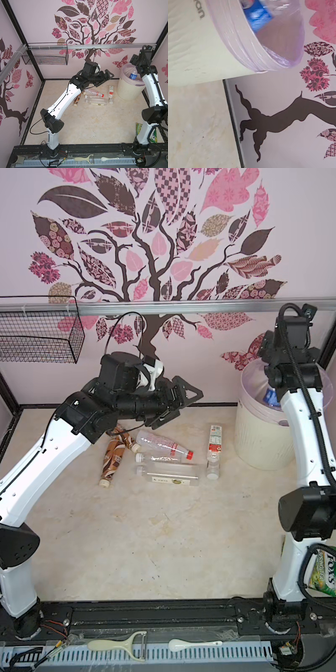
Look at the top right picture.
- point (258, 59) depth: 333mm
- farther one between point (305, 63) and point (176, 49): Point (305, 63)
- camera distance point (183, 138) minus point (260, 64): 188mm
- closest to lens, point (232, 97) or point (308, 122): Point (308, 122)
- point (183, 138) → point (305, 63) length: 371mm
- Distance (point (260, 64), point (258, 59)): 12mm
